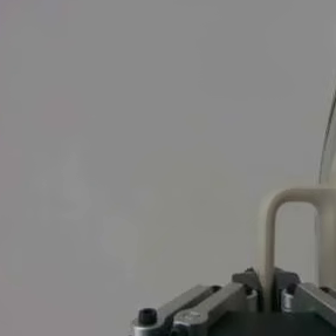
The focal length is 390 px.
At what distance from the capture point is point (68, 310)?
0.563m

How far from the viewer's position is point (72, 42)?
0.557 m

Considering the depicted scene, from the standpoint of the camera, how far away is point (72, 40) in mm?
557

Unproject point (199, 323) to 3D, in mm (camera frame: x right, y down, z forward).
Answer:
(13, 62, 152)

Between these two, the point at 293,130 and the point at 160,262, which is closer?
the point at 293,130

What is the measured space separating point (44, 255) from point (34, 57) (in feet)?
0.882

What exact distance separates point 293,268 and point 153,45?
35.6cm

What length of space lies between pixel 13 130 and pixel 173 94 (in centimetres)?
22.2

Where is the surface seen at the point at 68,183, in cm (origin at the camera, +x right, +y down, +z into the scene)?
(-13.2, 2.1, 56.4)

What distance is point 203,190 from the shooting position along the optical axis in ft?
1.719

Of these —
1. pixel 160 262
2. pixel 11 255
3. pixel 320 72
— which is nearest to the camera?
pixel 320 72

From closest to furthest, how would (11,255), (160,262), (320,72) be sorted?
(320,72) < (160,262) < (11,255)

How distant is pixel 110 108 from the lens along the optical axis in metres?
0.551

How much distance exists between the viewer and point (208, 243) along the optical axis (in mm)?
522

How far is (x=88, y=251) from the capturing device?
1.831 feet

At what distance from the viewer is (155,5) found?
531 millimetres

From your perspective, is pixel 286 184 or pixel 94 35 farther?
pixel 94 35

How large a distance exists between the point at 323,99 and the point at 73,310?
44.9 cm

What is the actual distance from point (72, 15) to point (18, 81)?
0.113m

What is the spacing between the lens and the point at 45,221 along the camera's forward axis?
0.571m

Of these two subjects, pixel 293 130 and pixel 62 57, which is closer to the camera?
pixel 293 130

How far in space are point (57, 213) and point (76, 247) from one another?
2.12 inches

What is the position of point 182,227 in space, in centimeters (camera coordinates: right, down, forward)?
(2.1, 8.1, 53.0)
